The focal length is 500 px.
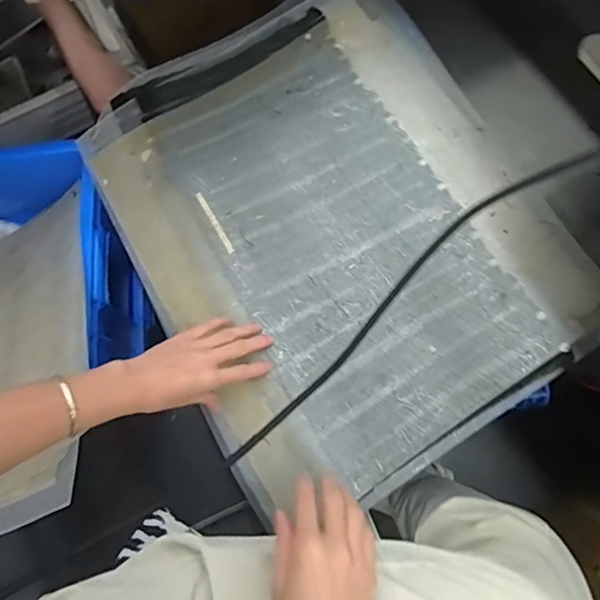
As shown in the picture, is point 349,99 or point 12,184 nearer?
point 349,99

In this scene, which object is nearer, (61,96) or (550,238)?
(550,238)

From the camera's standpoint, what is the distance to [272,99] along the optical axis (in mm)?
680

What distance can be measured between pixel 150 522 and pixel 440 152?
21.65 inches

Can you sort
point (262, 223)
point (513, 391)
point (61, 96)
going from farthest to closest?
point (61, 96) → point (262, 223) → point (513, 391)

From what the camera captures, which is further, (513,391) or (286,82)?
(286,82)

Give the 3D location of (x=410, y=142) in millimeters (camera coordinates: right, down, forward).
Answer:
(147, -210, 637)

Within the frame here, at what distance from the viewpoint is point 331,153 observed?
0.653 meters

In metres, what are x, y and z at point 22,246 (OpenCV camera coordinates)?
(-0.438, -0.088, 0.804)

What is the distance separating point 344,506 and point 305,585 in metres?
0.071

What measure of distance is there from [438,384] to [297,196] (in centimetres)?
29.1

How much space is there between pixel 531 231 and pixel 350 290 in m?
0.232

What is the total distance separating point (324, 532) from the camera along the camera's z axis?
41.5 cm

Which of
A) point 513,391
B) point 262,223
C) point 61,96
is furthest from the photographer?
point 61,96

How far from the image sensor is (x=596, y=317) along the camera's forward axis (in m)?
0.580

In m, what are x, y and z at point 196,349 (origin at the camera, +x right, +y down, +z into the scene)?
(-0.109, 0.049, 0.549)

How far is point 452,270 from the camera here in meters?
0.606

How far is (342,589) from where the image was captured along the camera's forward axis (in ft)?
1.257

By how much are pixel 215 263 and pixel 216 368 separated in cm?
14.8

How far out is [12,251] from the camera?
813 millimetres

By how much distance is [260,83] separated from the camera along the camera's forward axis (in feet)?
2.256

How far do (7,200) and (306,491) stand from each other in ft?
2.582

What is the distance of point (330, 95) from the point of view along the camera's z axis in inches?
26.25
